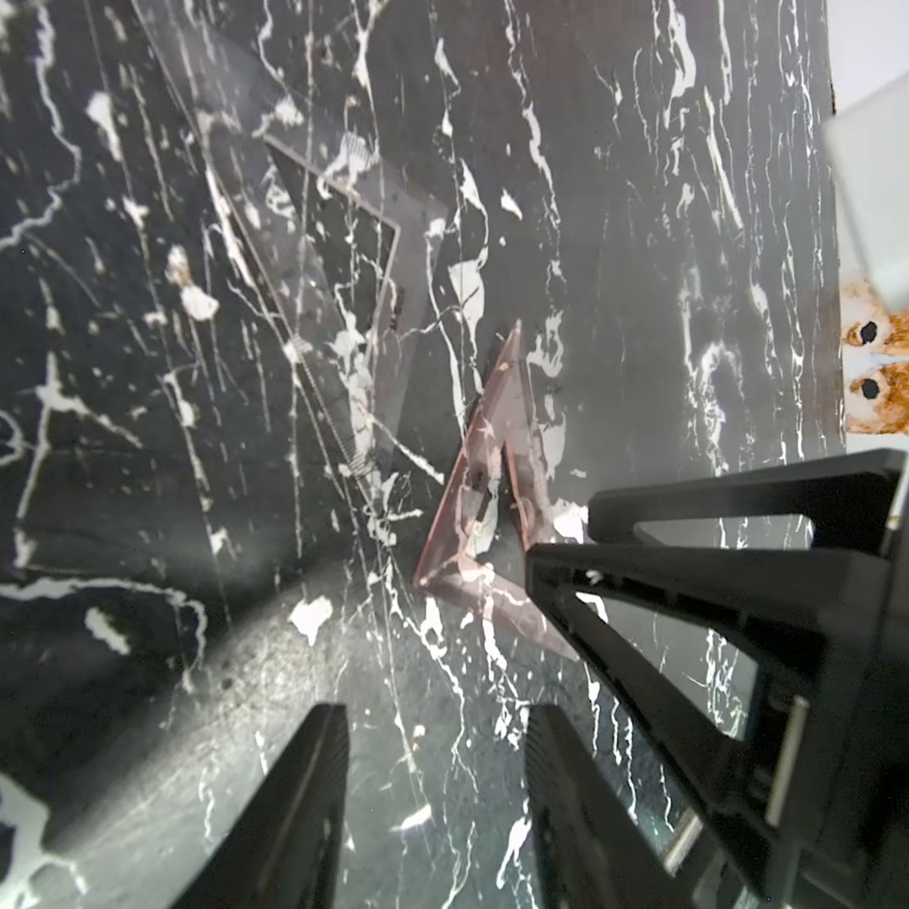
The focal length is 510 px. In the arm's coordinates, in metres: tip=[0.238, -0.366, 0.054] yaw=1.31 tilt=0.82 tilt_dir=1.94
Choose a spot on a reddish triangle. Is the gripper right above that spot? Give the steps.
Reddish triangle: at (505, 440)
Going straight down, the gripper lands at: (325, 654)
Error right in the picture ≈ 0.065 m
Error up in the picture ≈ 0.050 m
Picture right, in the arm's axes = (cos(yaw), sin(yaw)) = (cos(1.31), sin(1.31)) = (0.258, 0.966)
Picture up, in the arm's axes = (-sin(yaw), cos(yaw)) = (-0.966, 0.258)
Move = error right × picture right + error up × picture up = 0.065 × (0.258, 0.966) + 0.050 × (-0.966, 0.258) = (-0.032, 0.076) m
Target = tip + move = (0.238, -0.366) + (-0.032, 0.076) = (0.206, -0.290) m
Length of the move = √((-0.032)² + 0.076²) = 0.082 m
Lined up (within 0.02 m)? 0.082 ≥ 0.02, so no
